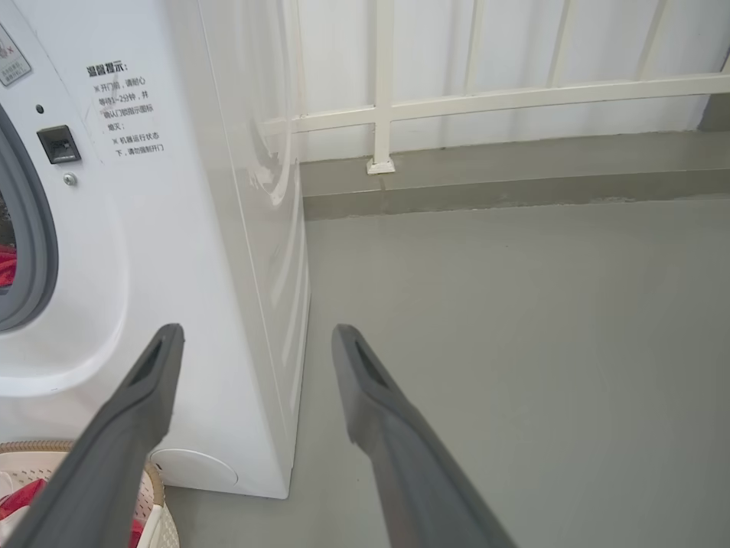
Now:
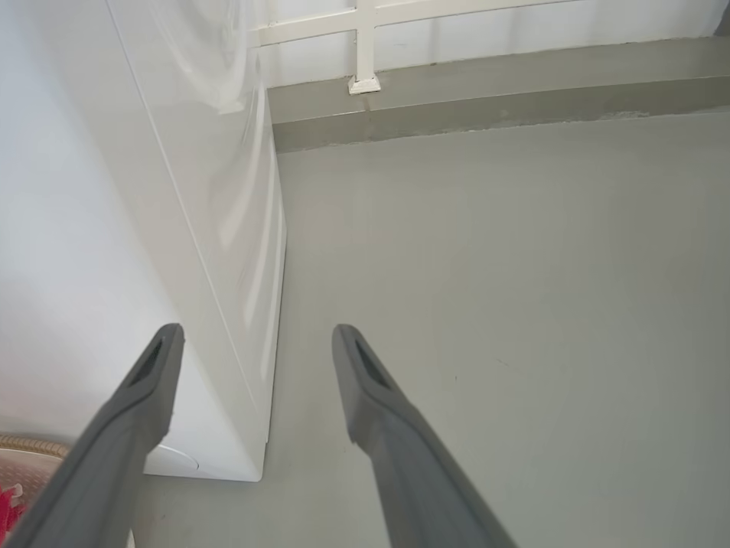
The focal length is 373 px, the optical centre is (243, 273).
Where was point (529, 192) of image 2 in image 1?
[527, 264]
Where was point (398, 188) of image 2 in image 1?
[410, 256]
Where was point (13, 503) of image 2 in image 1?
hidden
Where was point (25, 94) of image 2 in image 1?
[195, 212]
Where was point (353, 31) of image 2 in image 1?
[371, 124]
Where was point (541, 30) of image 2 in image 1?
[538, 123]
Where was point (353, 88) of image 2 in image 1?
[370, 169]
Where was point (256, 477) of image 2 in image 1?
[284, 495]
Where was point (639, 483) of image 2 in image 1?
[617, 518]
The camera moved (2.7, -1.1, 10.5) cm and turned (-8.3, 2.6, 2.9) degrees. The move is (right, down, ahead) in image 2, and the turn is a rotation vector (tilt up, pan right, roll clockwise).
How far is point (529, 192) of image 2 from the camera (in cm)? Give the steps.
In image 1: (527, 264)
Lens distortion: small
With the camera's turn undone = (527, 264) rotated by (8.3, -2.6, -2.9) degrees = (503, 197)
Disparity in x = 503 − 529 = -26 px
Pixels from centre = 503 − 243 = 260 px
Depth = (focal length × move right − pixels from centre × move ahead) ÷ disparity = (373 × 2.7 − 260 × 10.5) ÷ (-26) = (1007.1 − 2730) ÷ (-26) = -1722.9 ÷ (-26) = 66.3 cm
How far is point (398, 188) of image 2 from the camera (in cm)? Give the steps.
In image 1: (410, 256)
Lens distortion: small
With the camera's turn undone = (410, 256) rotated by (8.3, -2.6, -2.9) degrees = (391, 194)
Disparity in x = 391 − 398 = -7 px, too small to triangulate
Estimated depth ≈ 71.9 cm
